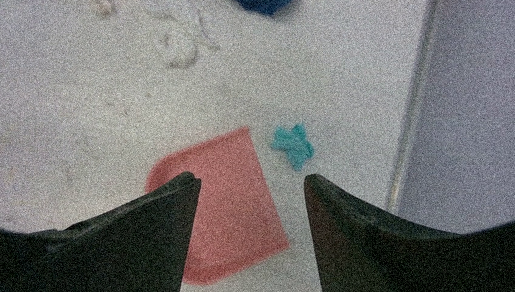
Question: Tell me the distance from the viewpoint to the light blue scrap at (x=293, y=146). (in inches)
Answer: roughly 11.8 inches

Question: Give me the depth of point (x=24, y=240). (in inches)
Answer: roughly 1.6 inches

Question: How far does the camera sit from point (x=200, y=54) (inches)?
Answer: roughly 12.0 inches

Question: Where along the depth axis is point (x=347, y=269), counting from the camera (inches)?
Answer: roughly 3.3 inches

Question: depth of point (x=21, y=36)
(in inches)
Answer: roughly 10.8 inches

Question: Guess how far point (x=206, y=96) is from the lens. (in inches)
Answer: roughly 11.9 inches

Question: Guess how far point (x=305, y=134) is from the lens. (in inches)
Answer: roughly 12.2 inches

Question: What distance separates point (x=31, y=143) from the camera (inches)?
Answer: roughly 10.6 inches

